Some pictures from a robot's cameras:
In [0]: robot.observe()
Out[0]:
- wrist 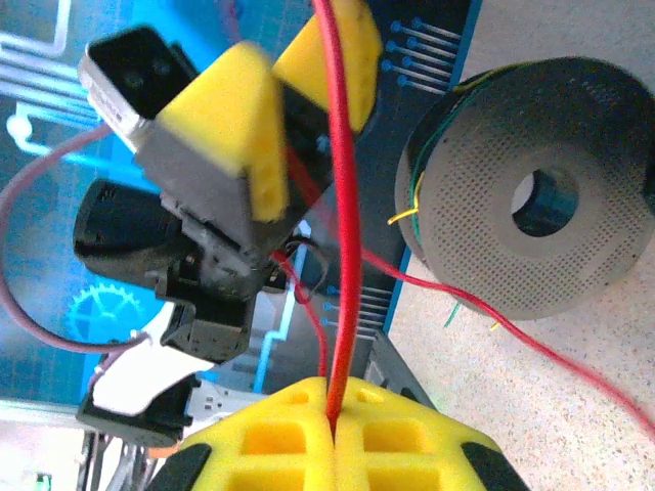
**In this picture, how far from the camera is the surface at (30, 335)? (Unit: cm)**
78.8 cm

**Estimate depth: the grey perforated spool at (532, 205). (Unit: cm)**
35.4 cm

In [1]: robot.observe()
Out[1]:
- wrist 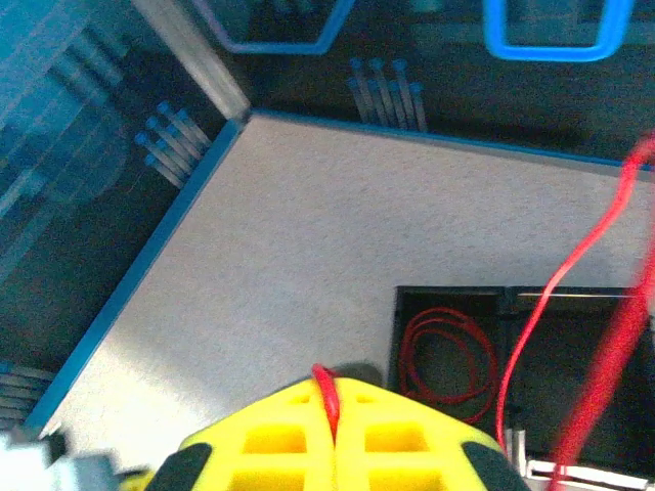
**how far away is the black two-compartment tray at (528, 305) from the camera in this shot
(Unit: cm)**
42.7 cm

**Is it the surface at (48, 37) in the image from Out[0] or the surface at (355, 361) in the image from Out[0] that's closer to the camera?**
The surface at (48, 37) in the image from Out[0]

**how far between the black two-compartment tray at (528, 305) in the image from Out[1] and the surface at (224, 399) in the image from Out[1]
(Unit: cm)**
42.1 cm

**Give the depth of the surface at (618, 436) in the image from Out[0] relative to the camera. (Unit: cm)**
31.1 cm

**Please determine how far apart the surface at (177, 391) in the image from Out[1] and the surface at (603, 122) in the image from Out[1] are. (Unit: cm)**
69.3 cm

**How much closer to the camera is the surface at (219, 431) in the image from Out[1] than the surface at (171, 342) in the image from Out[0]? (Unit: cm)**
27.0 cm

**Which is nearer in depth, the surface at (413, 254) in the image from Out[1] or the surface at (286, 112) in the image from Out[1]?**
The surface at (413, 254) in the image from Out[1]

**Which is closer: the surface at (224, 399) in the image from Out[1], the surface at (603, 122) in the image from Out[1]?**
The surface at (603, 122) in the image from Out[1]

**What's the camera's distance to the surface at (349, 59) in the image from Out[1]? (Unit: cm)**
61.3 cm

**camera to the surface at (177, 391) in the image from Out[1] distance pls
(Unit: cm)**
60.6 cm

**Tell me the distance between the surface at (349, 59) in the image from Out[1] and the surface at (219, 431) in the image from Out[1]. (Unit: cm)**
63.6 cm

